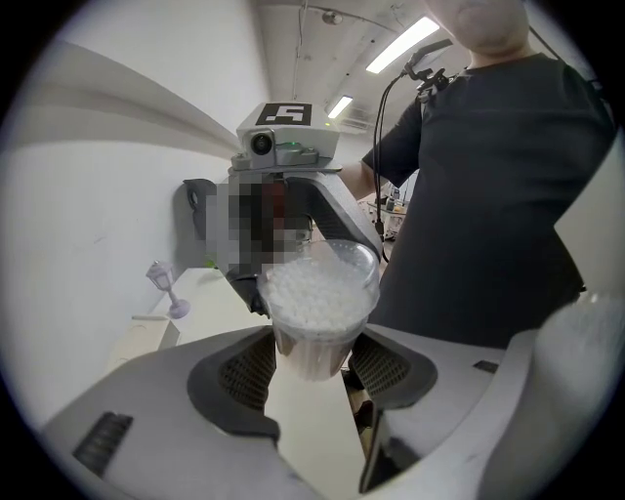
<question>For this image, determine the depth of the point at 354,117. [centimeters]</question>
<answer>~368.0 cm</answer>
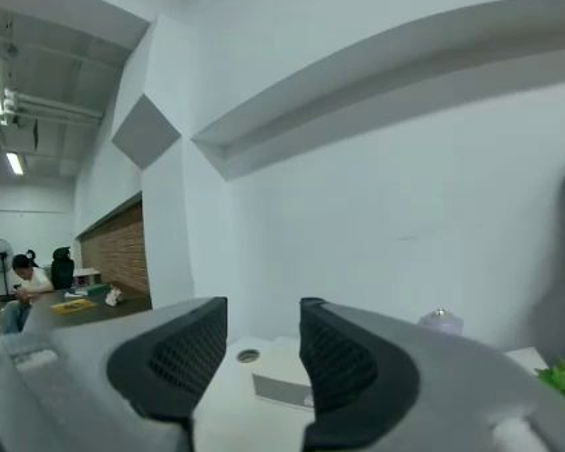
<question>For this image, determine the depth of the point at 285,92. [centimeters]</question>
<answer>~47.6 cm</answer>
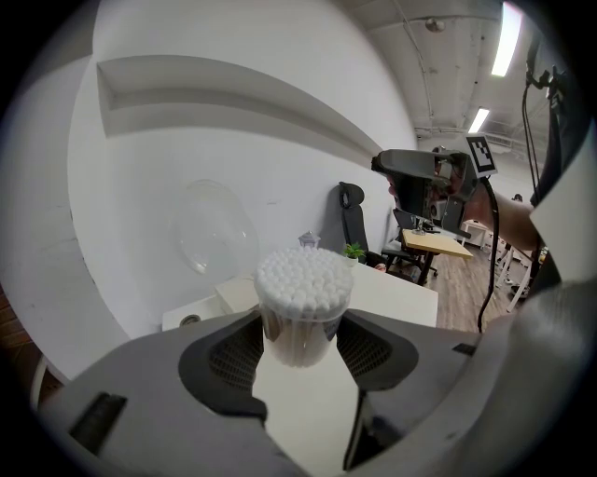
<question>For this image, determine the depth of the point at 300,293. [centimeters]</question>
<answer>~6.5 cm</answer>
